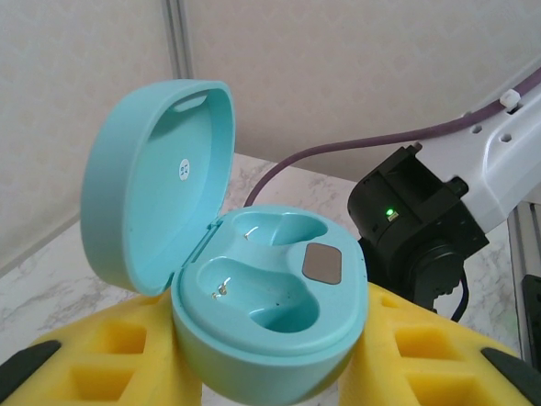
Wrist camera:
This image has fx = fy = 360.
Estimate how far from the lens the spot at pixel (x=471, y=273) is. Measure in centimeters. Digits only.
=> 55.2
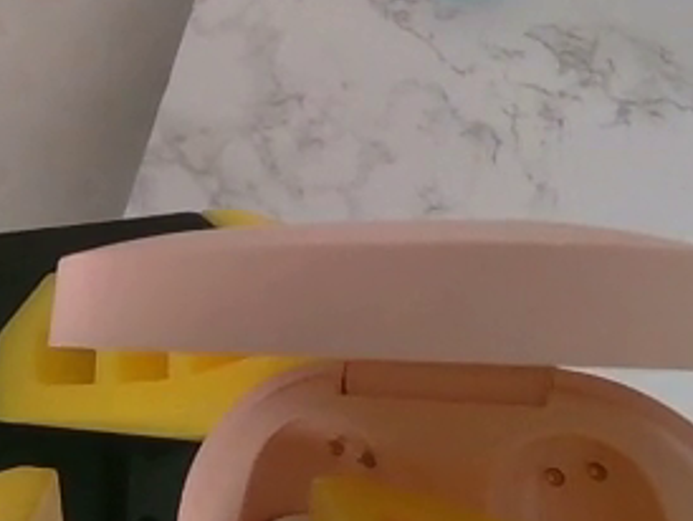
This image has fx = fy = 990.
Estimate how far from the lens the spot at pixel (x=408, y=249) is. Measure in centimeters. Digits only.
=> 6.4
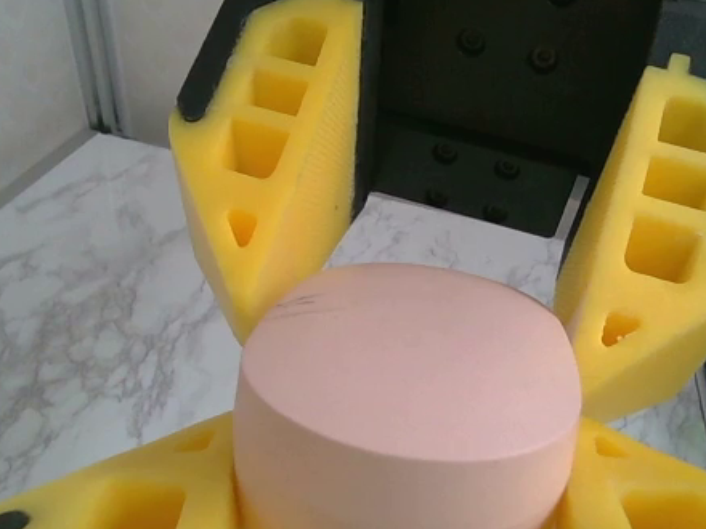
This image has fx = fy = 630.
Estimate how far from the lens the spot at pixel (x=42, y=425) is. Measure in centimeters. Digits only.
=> 47.4
